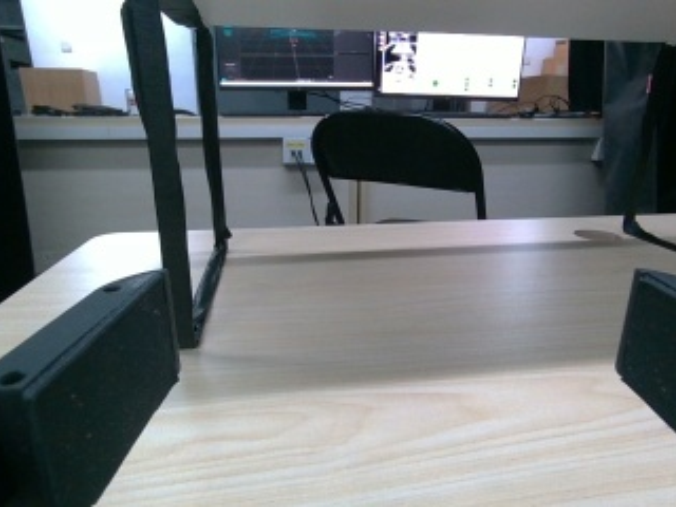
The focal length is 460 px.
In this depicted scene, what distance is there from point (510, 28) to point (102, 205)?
4.678 feet

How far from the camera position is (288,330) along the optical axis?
0.323 m

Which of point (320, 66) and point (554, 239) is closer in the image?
point (554, 239)

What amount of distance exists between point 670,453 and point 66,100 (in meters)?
4.200

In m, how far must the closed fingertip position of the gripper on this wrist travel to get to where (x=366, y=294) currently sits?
0.266

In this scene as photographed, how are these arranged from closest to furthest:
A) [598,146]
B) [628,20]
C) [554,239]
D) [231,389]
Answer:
[231,389] < [628,20] < [554,239] < [598,146]

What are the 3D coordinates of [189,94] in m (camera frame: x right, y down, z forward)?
(-1.174, -1.259, 3.652)

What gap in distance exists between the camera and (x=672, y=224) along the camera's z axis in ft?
1.875

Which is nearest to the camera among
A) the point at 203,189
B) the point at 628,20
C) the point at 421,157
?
the point at 628,20

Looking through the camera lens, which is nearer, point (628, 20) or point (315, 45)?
point (628, 20)

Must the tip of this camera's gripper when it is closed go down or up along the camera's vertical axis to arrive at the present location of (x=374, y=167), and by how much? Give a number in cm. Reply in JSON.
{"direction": "up", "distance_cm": 22.0}

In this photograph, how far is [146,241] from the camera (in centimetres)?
52.7

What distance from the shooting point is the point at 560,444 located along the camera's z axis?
0.214 m

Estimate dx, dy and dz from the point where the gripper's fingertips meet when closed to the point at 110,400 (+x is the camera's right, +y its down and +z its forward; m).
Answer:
(-0.048, 0.015, -0.042)

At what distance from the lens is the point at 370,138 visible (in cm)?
108.1

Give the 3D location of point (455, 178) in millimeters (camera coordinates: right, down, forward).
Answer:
(267, -171, 1040)

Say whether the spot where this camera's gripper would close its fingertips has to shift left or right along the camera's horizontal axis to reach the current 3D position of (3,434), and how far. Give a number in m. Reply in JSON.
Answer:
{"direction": "left", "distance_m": 0.053}

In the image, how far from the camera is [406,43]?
1781 mm

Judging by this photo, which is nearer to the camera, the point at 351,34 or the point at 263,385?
the point at 263,385

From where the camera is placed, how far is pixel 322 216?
161.7 cm

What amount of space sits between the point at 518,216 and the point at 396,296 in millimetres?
1522

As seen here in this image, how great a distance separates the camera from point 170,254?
227 millimetres

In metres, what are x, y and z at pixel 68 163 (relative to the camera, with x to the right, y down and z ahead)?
(-0.839, -0.280, 1.448)

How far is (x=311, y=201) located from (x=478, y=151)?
0.627 m

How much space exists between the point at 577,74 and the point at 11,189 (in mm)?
2059

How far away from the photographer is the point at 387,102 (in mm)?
1925

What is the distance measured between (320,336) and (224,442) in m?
0.107
